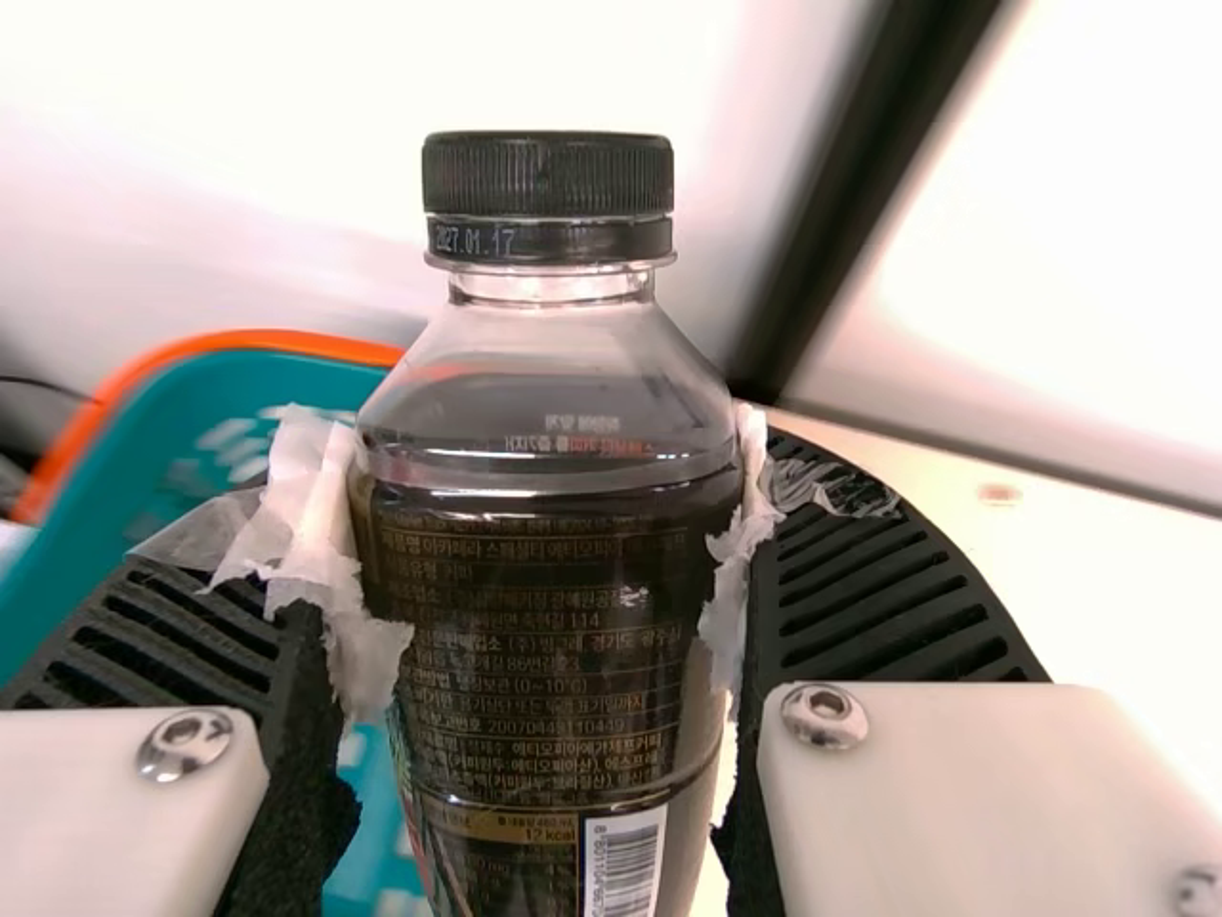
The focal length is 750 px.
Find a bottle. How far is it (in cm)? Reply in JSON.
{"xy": [548, 476], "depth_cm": 9.4}
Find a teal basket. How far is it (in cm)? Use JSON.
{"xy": [188, 438], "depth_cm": 37.5}
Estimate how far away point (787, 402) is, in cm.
46.0
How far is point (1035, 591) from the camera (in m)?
0.392
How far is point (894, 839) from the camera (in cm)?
6.1
